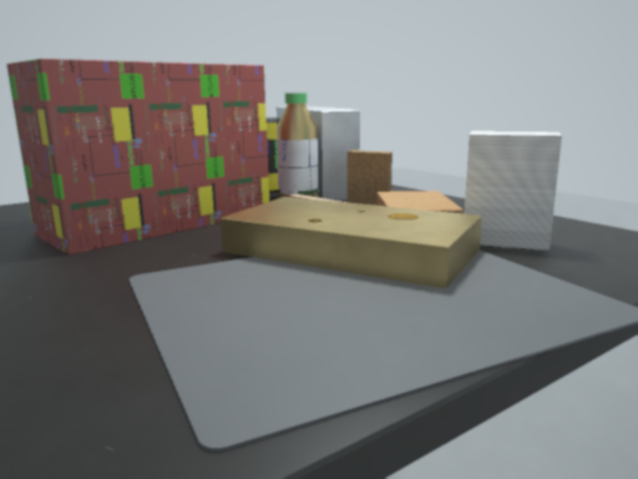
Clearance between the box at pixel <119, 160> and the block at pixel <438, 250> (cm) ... 7.0
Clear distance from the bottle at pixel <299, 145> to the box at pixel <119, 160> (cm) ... 4.5
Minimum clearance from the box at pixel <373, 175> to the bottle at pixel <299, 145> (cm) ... 4.8
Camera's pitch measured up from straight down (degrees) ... 74
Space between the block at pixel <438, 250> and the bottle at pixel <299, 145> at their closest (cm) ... 11.5
